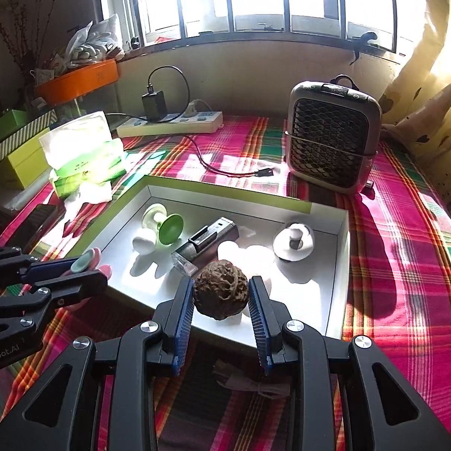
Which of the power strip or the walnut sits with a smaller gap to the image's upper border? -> the power strip
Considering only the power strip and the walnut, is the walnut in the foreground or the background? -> the foreground
